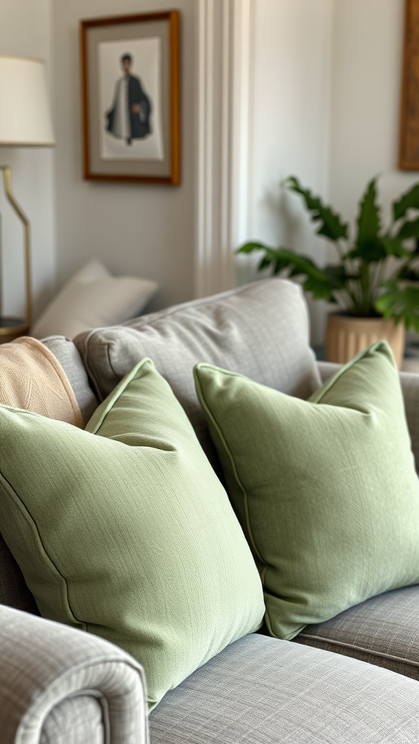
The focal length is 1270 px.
Which is the closer of the two, the cream pillow @ (93, 302) or the gray back cushion @ (216, 339)?
A) the cream pillow B) the gray back cushion

B) the gray back cushion

Which is the closer of the two, pixel (372, 490) or the green leaf @ (369, 227)?
A) the green leaf @ (369, 227) B) pixel (372, 490)

B) pixel (372, 490)

Which is the closer of the two, pixel (31, 492) or the wooden picture frame @ (130, 98)?
A) the wooden picture frame @ (130, 98) B) pixel (31, 492)

B) pixel (31, 492)

How far back from the lens is pixel (38, 401)?
A) 2 feet B) 8 feet C) 4 feet D) 16 feet

B) 8 feet

How far into the scene is pixel (138, 475), counting from the camera?
A) 5 feet B) 8 feet C) 4 feet D) 3 feet

B) 8 feet

